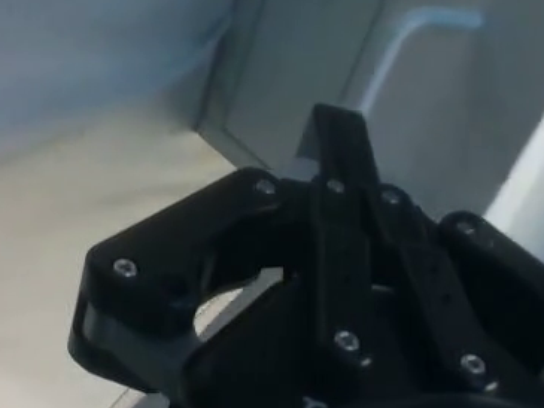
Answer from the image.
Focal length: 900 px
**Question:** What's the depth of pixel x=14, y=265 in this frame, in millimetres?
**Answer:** 552 millimetres

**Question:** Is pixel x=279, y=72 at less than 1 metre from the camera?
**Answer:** Yep

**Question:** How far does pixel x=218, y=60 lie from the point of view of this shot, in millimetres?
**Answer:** 568 millimetres

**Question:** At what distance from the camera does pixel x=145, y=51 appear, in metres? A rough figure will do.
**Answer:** 0.52 metres

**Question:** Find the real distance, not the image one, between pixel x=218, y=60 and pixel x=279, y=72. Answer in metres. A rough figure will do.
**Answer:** 0.05 metres

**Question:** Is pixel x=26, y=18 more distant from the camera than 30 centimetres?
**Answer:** Yep

